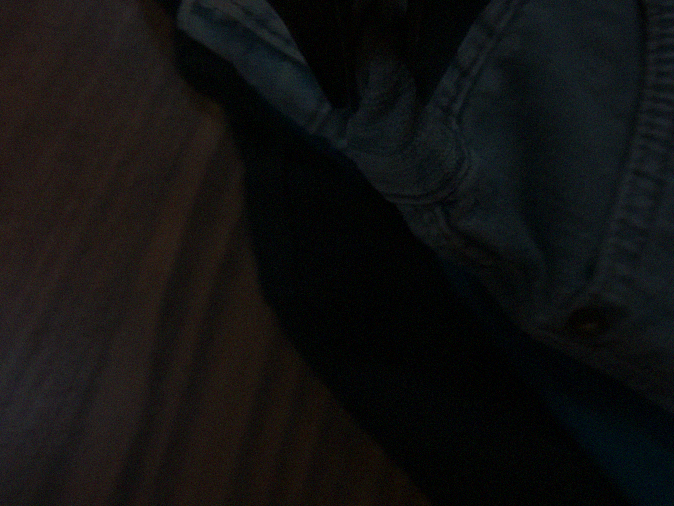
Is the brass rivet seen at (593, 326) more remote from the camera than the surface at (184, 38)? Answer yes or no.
no
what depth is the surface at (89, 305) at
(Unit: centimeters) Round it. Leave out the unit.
12
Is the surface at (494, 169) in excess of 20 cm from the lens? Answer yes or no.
no
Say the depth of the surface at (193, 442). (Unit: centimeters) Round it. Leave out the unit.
12
